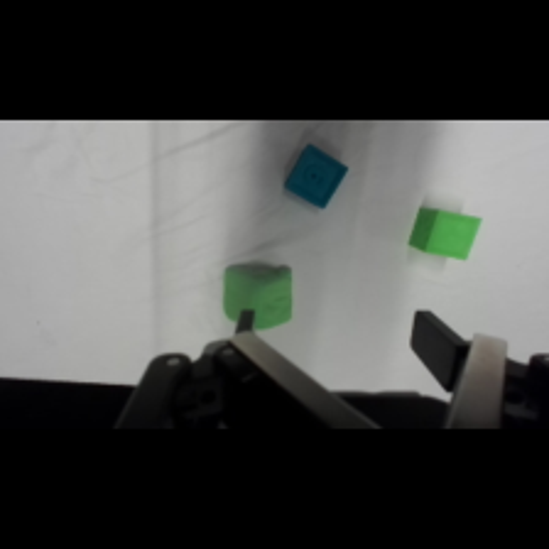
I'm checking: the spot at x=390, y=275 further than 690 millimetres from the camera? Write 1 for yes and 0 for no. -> 0
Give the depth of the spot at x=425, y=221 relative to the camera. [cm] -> approx. 40.1 centimetres
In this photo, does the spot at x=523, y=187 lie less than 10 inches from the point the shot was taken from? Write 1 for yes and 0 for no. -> 0
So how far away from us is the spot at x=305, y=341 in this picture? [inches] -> approx. 18.8 inches
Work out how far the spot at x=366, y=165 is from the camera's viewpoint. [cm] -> approx. 40.4 centimetres
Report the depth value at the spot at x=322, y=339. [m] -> approx. 0.476 metres
